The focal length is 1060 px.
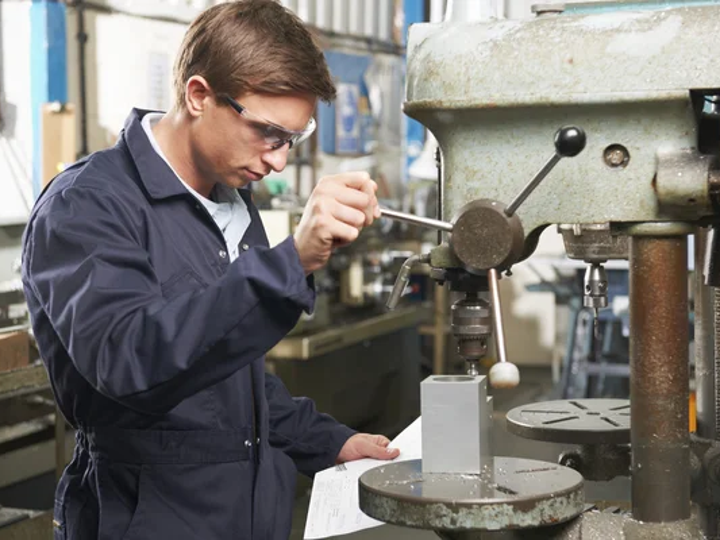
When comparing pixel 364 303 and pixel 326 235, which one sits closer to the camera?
pixel 326 235

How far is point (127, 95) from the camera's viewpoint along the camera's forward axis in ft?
13.4

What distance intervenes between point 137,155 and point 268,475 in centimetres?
43

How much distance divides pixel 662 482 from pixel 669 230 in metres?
0.24

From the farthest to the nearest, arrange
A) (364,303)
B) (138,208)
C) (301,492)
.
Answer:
(364,303) → (301,492) → (138,208)

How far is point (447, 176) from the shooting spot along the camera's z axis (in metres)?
1.09

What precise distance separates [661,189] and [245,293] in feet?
1.34

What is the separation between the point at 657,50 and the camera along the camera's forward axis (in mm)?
992

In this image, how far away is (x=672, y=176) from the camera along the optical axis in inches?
39.5

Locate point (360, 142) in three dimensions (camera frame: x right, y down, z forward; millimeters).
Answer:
(0, -704, 5871)

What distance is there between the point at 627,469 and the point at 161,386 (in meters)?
0.61

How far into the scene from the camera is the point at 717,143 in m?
1.06

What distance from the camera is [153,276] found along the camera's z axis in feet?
3.68

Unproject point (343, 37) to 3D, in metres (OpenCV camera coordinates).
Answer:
(-0.09, -1.28, 5.86)

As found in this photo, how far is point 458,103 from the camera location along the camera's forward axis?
40.9 inches

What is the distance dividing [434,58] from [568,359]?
365 cm

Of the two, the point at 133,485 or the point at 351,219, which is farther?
the point at 133,485

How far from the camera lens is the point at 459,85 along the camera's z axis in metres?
1.04

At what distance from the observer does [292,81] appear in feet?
4.11

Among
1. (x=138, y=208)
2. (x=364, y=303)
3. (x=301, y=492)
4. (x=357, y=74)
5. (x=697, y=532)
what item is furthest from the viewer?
(x=357, y=74)

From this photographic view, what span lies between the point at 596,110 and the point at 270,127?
41 centimetres

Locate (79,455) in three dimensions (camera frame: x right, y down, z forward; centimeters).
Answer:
(-34, 23, 130)

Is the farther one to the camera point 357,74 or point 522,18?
point 357,74
